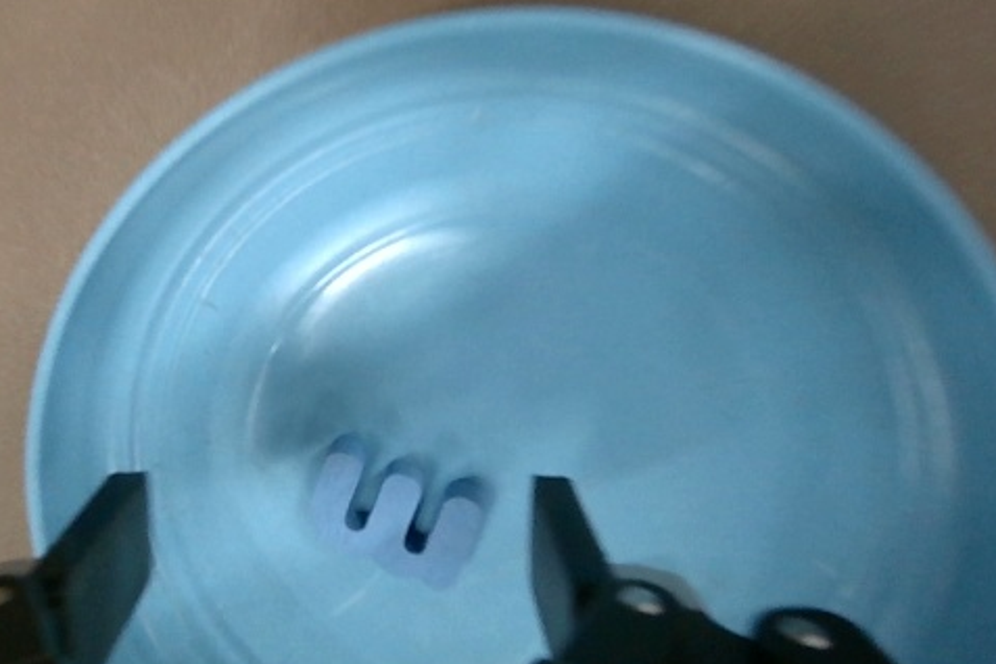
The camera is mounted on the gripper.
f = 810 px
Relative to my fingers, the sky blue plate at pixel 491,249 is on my right.
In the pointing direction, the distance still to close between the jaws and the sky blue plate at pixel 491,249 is 1.1 cm.
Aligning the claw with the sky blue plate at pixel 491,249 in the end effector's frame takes 3.2 cm to the right and 5.7 cm up.
